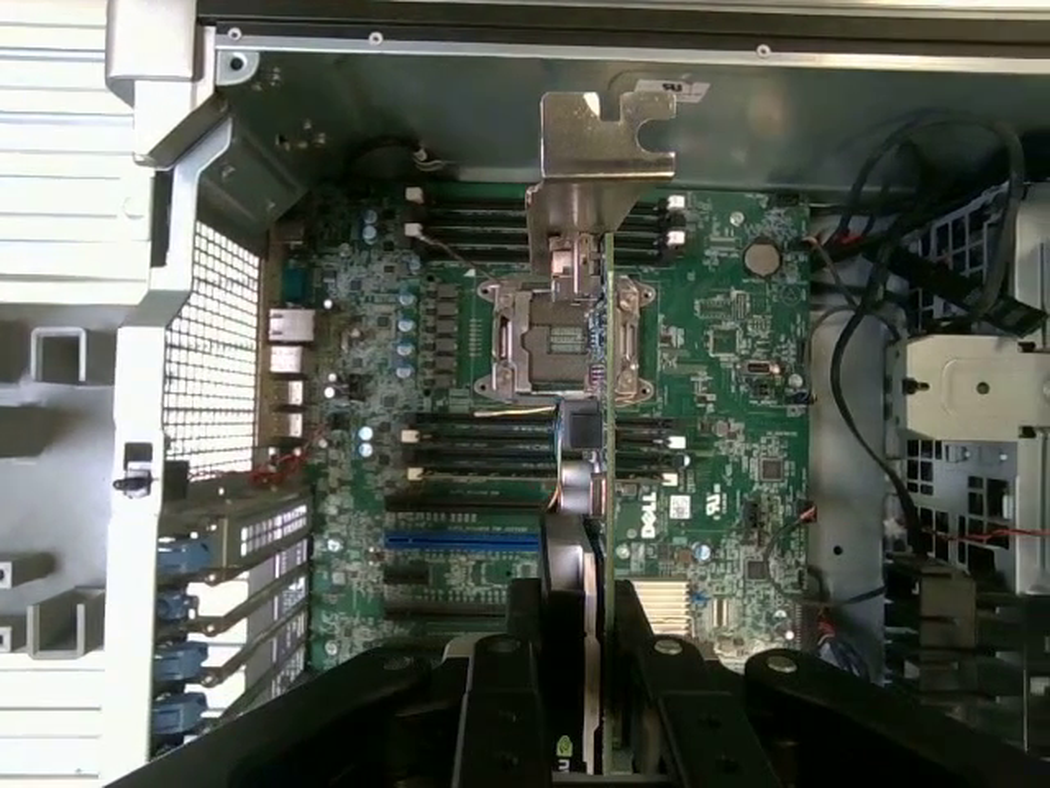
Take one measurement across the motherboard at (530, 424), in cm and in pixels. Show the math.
Real span ≈ 28.2 cm
Opposite edges: (317, 425), (808, 423)
Span in the image = √((808 - 317)² + (425 - 423)²) = 491 px
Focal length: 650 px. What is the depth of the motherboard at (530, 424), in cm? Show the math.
Distance = focal length · real span / span in the image = 650 · 28.2 / 491 = 37.3 cm
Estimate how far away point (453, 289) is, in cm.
37.0
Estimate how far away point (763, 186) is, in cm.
37.4
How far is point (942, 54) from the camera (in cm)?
23.2
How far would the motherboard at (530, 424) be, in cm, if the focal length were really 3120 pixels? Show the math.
Distance = focal length · real span / span in the image = 3120 · 28.2 / 491 = 179.2 cm
